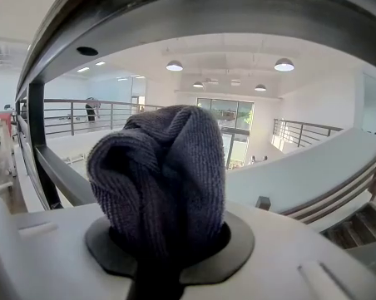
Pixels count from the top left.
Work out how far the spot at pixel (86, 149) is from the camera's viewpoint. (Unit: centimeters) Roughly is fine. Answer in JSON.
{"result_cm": 211}
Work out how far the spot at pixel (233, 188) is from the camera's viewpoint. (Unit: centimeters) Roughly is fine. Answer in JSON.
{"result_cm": 122}
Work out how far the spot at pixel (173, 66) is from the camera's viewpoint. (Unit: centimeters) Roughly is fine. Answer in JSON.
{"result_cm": 246}
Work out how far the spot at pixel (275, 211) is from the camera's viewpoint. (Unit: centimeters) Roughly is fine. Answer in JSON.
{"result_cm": 119}
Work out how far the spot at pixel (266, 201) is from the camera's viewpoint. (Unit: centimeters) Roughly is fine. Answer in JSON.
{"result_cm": 112}
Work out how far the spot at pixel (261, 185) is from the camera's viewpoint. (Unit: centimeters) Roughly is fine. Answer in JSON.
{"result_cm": 116}
